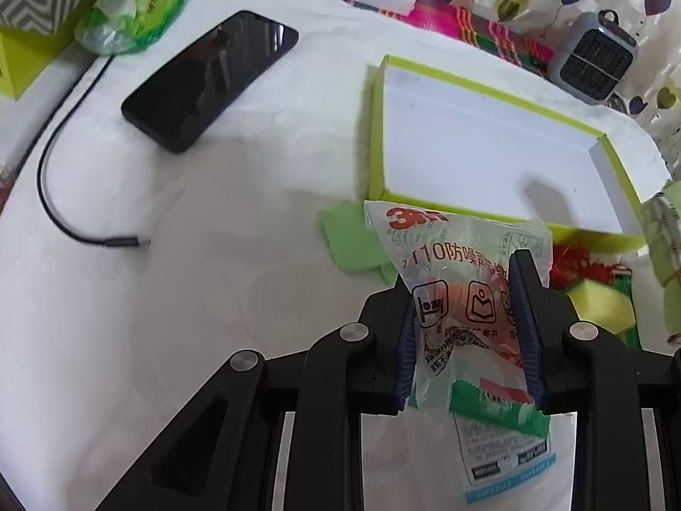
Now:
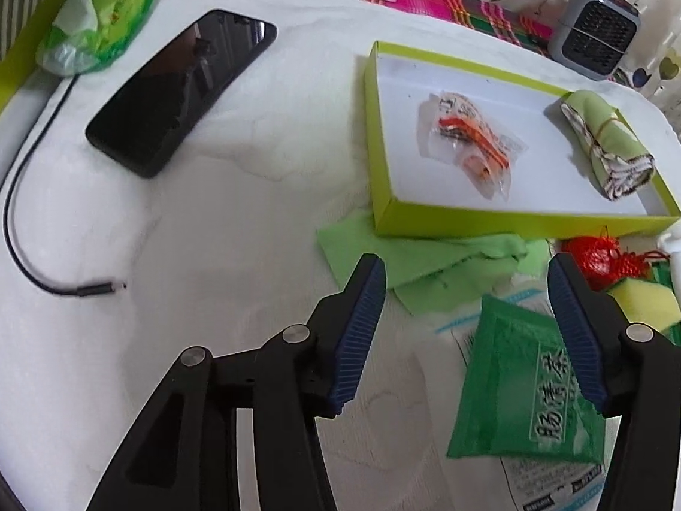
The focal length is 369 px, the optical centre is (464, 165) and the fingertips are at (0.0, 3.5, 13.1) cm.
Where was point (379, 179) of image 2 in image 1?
[376, 173]
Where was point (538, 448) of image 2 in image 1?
[487, 412]
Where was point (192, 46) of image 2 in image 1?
[214, 38]
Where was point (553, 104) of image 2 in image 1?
[543, 124]
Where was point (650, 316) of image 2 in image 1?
[604, 318]
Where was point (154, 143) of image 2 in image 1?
[177, 124]
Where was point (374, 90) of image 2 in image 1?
[380, 97]
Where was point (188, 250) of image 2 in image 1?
[208, 218]
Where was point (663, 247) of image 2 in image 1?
[630, 261]
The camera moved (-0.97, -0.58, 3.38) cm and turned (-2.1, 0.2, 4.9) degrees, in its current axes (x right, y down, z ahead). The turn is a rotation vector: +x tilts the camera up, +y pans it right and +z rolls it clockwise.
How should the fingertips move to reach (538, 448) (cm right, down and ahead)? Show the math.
Same point in image 1: (487, 412)
Lens distortion: too large to triangulate
Depth by eye ≈ 11.3 cm
Right of the camera ≈ 3.0 cm
Down from the camera ≈ 11.3 cm
Offset = (right, down, depth) - fingertips = (3.0, 11.3, 11.3) - (0.0, 3.5, 13.1) = (3.0, 7.8, -1.8) cm
Would closing now pinch that exact spot? no
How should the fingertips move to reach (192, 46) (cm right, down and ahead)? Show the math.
Same point in image 1: (214, 38)
Lens distortion: too large to triangulate
Depth by eye ≈ 20.9 cm
Right of the camera ≈ -20.2 cm
Down from the camera ≈ -8.9 cm
Offset = (right, down, depth) - fingertips = (-20.2, -8.9, 20.9) - (0.0, 3.5, 13.1) = (-20.2, -12.4, 7.8) cm
Would closing now pinch that exact spot? no
